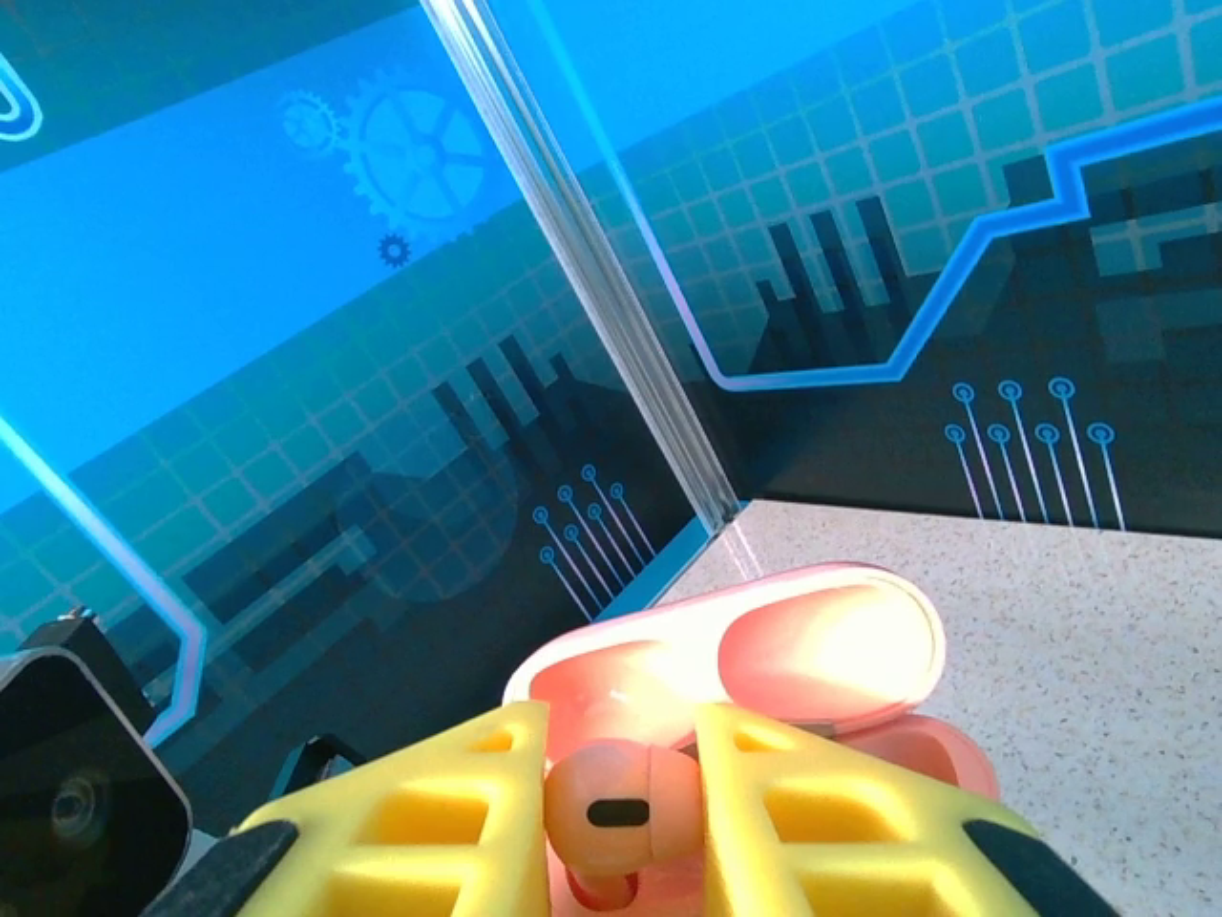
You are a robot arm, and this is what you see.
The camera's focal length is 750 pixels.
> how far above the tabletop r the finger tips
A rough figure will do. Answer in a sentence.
I'd estimate 365 mm.
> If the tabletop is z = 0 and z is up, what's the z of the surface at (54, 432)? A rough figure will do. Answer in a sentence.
Its height is 438 mm.
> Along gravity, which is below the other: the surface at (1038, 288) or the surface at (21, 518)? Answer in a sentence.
The surface at (1038, 288) is lower.
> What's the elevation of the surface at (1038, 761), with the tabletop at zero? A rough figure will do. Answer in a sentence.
Its height is 0 mm.
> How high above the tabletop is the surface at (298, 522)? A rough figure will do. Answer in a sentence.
It's 277 mm up.
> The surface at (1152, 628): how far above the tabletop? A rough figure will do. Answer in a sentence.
Its height is 0 mm.
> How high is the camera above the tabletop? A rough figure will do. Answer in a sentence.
It's 428 mm up.
